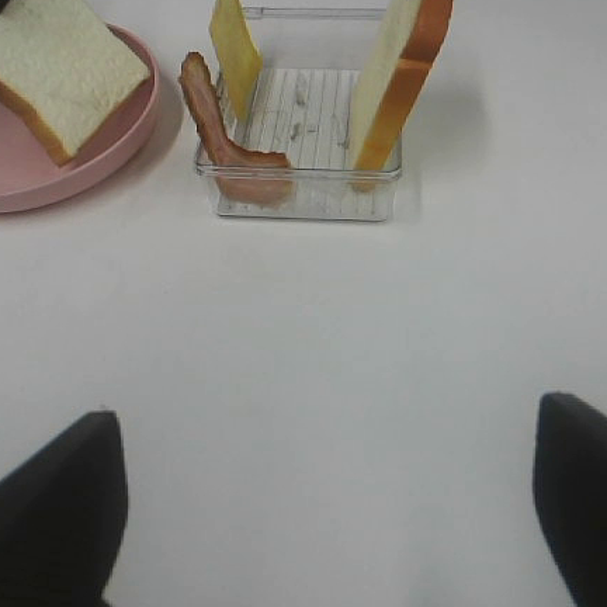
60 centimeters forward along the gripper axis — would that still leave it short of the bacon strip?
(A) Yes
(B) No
B
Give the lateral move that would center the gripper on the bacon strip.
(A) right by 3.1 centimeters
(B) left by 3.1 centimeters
B
